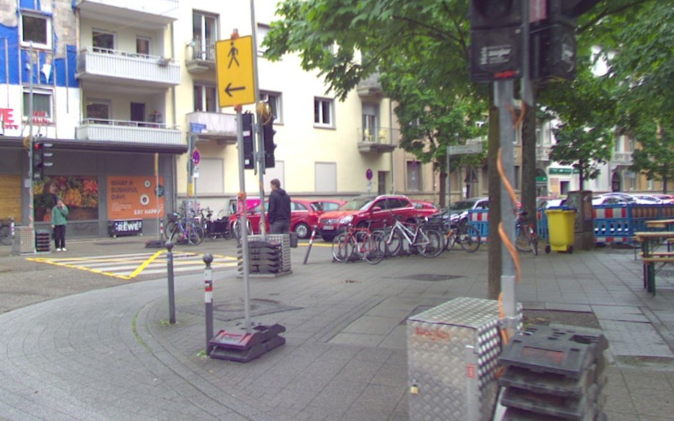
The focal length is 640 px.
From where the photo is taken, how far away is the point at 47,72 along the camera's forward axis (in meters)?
23.1

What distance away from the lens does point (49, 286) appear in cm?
1137

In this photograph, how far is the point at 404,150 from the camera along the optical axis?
1367 inches

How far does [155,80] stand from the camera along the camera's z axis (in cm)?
2572

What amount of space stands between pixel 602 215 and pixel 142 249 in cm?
1340

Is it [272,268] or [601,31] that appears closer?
[601,31]

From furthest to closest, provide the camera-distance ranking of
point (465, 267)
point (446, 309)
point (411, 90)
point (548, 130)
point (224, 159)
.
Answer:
point (548, 130) → point (224, 159) → point (411, 90) → point (465, 267) → point (446, 309)

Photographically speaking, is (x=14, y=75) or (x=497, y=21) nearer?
(x=497, y=21)

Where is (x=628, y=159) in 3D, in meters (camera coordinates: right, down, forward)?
(26.59, -4.63, 64.81)

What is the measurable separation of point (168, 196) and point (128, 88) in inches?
190

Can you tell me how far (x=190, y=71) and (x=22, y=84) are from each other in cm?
766

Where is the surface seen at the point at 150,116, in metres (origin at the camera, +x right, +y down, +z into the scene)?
(-8.43, -4.16, 27.99)

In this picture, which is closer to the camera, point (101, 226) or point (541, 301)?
point (541, 301)

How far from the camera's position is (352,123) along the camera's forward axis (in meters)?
36.6

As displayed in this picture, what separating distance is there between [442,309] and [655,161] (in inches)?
2313

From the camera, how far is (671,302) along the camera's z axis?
356 inches

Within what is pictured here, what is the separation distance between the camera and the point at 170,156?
83.2 feet

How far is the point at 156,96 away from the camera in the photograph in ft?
90.2

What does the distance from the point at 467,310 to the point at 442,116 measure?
1052 inches

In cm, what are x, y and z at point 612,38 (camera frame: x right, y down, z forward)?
(345, -214, 882)

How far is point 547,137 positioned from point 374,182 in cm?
2227

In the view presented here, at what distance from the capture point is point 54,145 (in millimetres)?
21397

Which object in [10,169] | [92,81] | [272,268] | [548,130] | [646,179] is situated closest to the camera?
[272,268]
